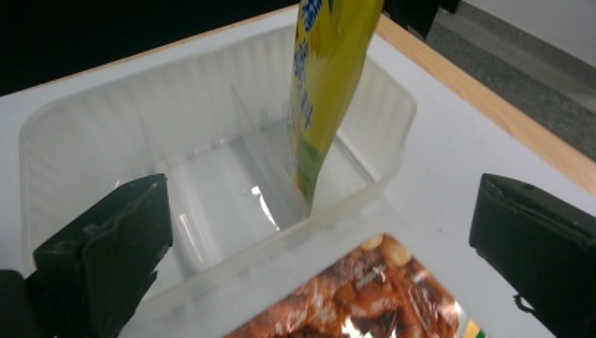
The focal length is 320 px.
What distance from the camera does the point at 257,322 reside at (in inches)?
8.35

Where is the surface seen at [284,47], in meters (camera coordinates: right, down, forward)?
(-0.012, -0.103, 0.271)

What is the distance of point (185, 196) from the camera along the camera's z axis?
274 millimetres

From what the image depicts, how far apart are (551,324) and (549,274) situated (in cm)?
1.1

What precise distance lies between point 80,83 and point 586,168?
0.546m

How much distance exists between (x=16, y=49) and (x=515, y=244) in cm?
130.3

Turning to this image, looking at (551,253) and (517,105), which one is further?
(517,105)

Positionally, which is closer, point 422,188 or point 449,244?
point 449,244

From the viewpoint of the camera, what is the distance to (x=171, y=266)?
0.240 meters

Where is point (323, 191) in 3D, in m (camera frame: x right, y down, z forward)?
(0.022, 0.020, 0.281)

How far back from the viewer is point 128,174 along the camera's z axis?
279 mm

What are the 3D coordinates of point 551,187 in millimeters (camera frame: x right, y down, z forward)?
(218, 16, 276)

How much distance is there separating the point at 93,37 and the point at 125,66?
2.804 ft

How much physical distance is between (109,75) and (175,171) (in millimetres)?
182

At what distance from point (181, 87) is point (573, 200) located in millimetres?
335

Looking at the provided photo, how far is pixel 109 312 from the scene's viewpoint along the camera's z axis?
0.062 m

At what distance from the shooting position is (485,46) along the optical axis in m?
1.483

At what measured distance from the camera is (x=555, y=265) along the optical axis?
65 mm

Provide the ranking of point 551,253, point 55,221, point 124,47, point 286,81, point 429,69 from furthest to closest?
point 124,47, point 429,69, point 286,81, point 55,221, point 551,253

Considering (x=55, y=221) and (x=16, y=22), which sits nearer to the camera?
(x=55, y=221)

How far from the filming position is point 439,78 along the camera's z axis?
0.390 meters

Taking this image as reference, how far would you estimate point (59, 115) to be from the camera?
8.51 inches

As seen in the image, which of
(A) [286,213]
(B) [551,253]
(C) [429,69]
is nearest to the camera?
(B) [551,253]
